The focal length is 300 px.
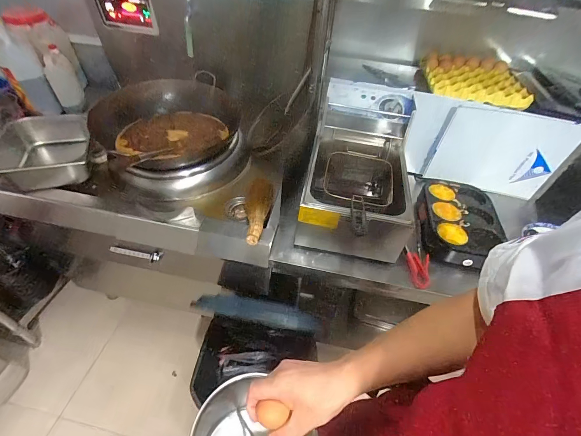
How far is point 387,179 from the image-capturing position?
1.050 m

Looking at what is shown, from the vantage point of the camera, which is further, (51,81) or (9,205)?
(51,81)

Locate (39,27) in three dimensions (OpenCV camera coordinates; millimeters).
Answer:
(-1045, -789, 1257)

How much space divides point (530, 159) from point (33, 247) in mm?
1887

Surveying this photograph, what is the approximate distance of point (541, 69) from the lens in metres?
1.076

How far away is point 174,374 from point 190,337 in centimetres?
16.4

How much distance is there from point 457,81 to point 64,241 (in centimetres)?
163.4

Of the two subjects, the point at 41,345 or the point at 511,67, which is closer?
the point at 511,67

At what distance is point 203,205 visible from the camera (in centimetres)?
111.0

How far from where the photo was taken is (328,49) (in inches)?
50.31

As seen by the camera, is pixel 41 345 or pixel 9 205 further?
pixel 41 345

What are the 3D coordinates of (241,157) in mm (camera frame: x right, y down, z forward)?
(-197, -240, 1209)

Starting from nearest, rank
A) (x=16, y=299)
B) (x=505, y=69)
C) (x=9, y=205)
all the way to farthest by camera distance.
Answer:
(x=9, y=205)
(x=505, y=69)
(x=16, y=299)

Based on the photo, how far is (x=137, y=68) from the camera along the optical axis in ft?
4.518

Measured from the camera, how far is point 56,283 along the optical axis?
1.377m

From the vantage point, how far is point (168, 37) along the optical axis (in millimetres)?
1223

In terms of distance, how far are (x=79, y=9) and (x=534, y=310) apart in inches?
64.02

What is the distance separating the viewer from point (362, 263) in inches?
33.55

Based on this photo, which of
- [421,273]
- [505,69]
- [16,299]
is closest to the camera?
[421,273]

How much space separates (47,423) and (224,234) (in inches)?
46.23

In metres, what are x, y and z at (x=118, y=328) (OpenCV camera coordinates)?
(-0.801, 0.513, 1.408)

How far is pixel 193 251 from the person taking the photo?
0.903 m

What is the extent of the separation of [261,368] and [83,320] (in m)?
0.869
